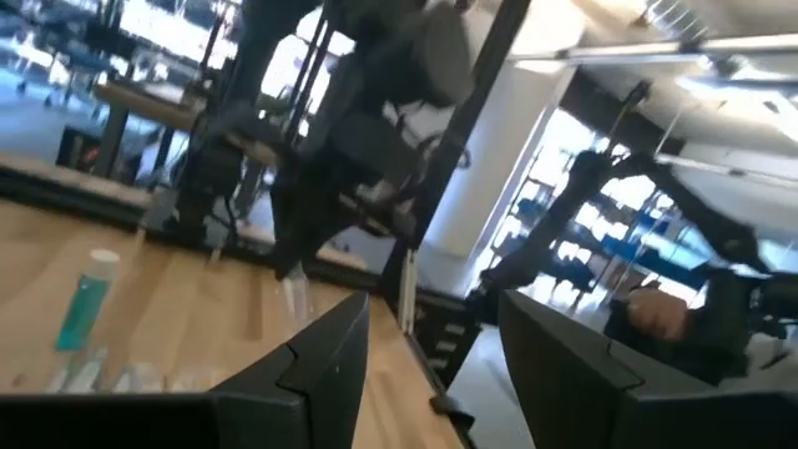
What's the left-right separation from the fingertips to the small blue bottle at <97, 275> (inches)?
Answer: left by 10.8 in
Please estimate how far the small blue bottle at <97, 275> lies ahead of the gripper tips along its pointing axis. Report lengths in inches.
Answer: 8.5 in
